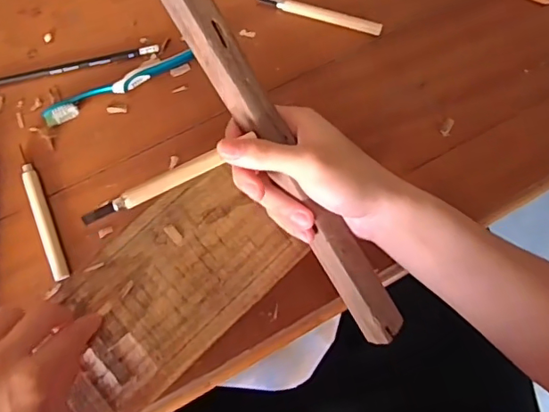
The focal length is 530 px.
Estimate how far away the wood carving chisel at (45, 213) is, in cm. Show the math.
Endpoints: (19, 145), (63, 280)
True span ≈ 12.4 cm
Apparent span = sqrt((63 - 19)^2 + (280 - 145)^2) = 142 px
Distance from the camera = focal length * true span / apparent span = 530 * 12.4 / 142 = 46.3 cm
